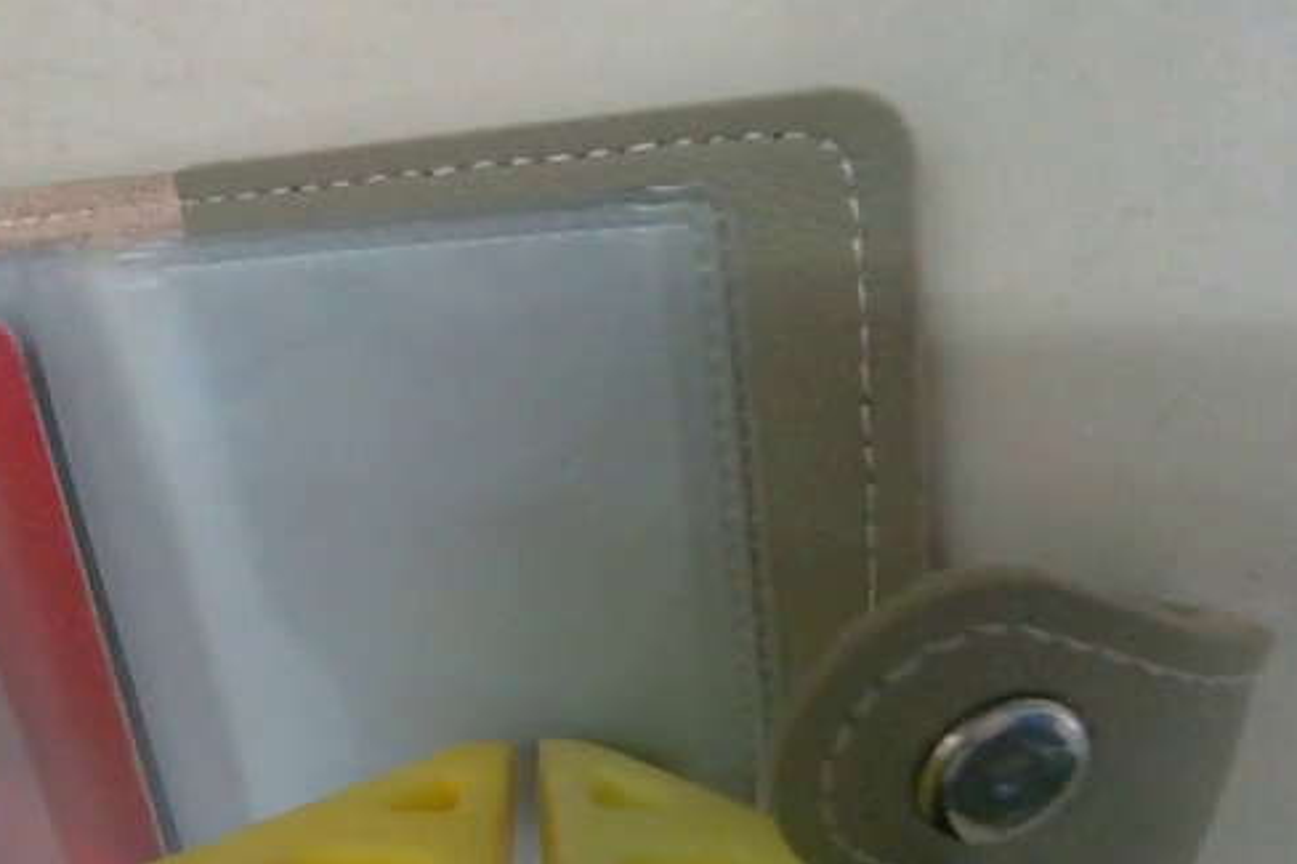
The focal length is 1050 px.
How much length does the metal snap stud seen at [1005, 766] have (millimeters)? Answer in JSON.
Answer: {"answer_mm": 11}
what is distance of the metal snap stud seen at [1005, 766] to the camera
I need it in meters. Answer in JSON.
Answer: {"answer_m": 0.062}
